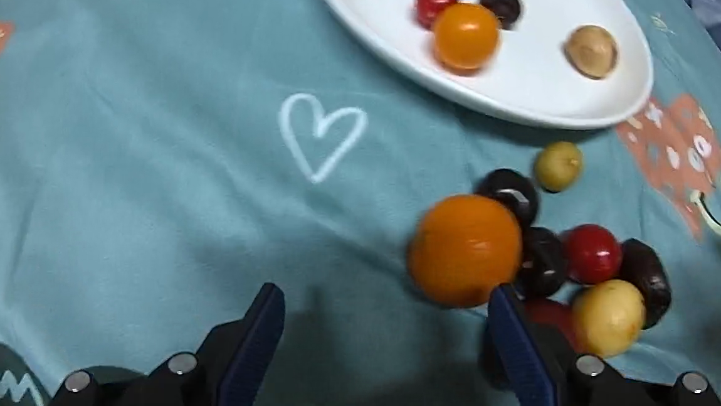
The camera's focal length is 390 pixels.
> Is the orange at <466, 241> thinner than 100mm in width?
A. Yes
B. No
A.
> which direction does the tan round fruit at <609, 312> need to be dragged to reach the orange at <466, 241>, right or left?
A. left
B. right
A.
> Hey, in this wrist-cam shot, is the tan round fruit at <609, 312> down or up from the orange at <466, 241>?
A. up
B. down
B.
